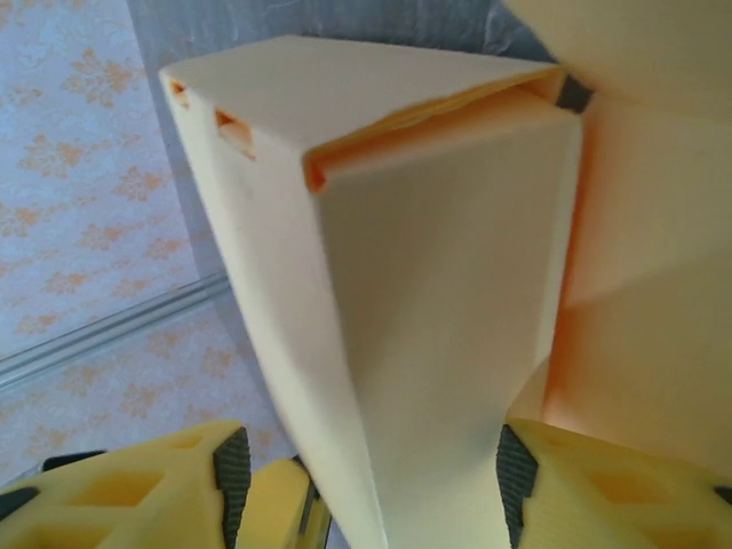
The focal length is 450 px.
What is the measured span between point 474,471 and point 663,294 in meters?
0.06

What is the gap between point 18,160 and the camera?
0.40 meters

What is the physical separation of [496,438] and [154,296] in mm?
721

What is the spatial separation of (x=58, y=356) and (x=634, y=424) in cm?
77.0

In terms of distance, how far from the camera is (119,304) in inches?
26.75

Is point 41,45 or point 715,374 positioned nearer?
point 715,374

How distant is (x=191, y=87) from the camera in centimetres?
9.1

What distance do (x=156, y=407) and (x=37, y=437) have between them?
154 mm

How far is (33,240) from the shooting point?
1.596 feet

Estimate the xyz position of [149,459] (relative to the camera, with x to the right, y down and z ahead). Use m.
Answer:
(-0.036, 0.030, 0.071)

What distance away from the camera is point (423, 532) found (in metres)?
0.10

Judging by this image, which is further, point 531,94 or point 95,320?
point 95,320

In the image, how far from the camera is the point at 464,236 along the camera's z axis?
0.06 meters

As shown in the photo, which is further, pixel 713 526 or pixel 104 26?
pixel 104 26

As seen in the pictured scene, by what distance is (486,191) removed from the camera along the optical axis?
0.06 m

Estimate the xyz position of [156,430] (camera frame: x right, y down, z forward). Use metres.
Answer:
(-0.316, 0.236, 0.654)

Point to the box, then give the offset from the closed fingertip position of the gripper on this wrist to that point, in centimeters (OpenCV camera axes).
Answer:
[435,297], offset (0.9, -3.1, -2.6)

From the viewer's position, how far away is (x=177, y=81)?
0.330 feet
